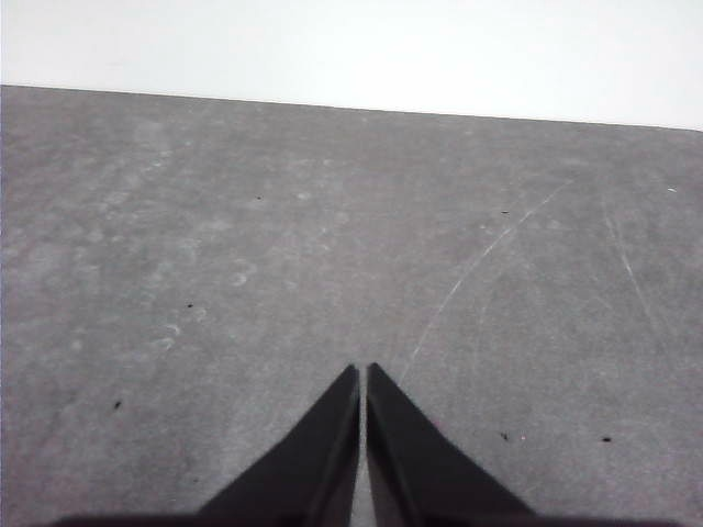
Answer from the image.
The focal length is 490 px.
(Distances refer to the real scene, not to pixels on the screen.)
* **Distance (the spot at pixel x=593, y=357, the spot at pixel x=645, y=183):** 320 mm
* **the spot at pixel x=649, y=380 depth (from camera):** 293 mm
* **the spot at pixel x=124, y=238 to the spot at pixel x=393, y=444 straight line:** 352 mm
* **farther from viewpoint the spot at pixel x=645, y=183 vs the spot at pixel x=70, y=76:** the spot at pixel x=70, y=76
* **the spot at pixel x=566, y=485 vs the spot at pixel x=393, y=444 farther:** the spot at pixel x=566, y=485
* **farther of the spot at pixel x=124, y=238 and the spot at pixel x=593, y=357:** the spot at pixel x=124, y=238
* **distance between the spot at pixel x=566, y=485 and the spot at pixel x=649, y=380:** 102 mm
